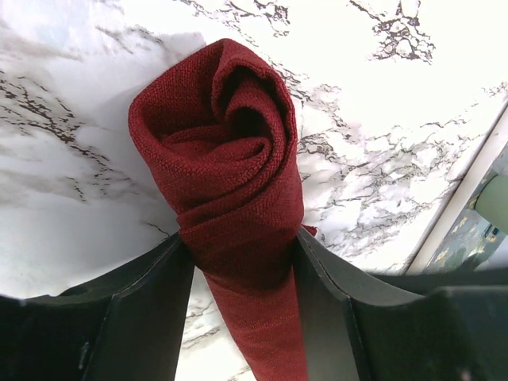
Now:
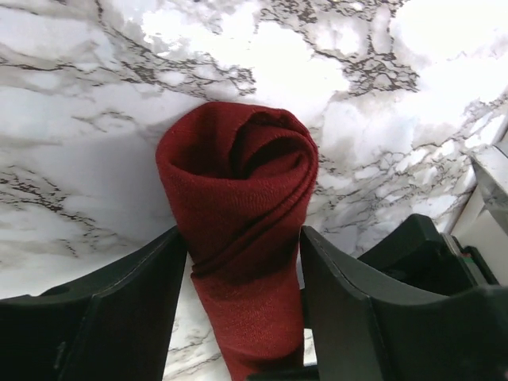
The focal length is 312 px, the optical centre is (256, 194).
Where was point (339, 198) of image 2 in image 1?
[349, 169]
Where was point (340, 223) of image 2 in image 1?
[347, 196]
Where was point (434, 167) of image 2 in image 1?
[435, 149]
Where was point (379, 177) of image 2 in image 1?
[387, 151]
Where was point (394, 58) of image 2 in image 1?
[417, 24]
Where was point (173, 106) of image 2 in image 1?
[206, 36]
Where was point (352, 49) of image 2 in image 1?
[382, 6]
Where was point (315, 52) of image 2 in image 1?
[350, 2]
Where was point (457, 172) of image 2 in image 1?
[453, 157]
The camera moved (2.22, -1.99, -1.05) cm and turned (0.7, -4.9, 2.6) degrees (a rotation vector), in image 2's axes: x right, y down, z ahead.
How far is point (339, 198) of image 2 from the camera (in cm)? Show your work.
Match in image 1: (349, 169)
Lens distortion: small
With the camera's turn undone = (349, 169) rotated by (-0.7, 4.9, -2.6) degrees = (378, 167)
Shift in x = 378 - 339 = 39 px
Pixels from centre = 378 - 256 = 122 px
Depth = (focal length * move right - pixels from centre * move ahead) / shift = (312 * 2.22 - 122 * (-1.05)) / 39 = (692.64 - (-128.1)) / 39 = 820.74 / 39 = 21.0 cm
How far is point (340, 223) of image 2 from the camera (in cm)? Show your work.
Match in image 1: (347, 196)
Lens distortion: small
With the camera's turn undone = (347, 196) rotated by (-0.7, 4.9, -2.6) degrees = (377, 195)
Shift in x = 377 - 340 = 37 px
Pixels from centre = 377 - 256 = 121 px
Depth = (focal length * move right - pixels from centre * move ahead) / shift = (312 * 2.22 - 121 * (-1.05)) / 37 = (692.64 - (-127.05)) / 37 = 819.69 / 37 = 22.2 cm
